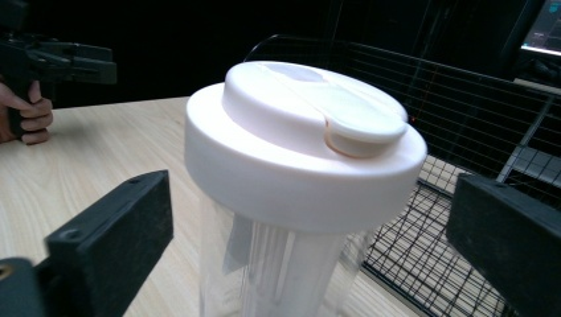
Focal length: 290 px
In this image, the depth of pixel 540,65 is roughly 47 in.
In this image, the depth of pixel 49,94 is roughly 13 in.
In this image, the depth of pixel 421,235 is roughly 12 in.
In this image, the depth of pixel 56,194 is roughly 11 in.
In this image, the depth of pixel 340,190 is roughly 3 in.
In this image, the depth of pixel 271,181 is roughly 3 in.
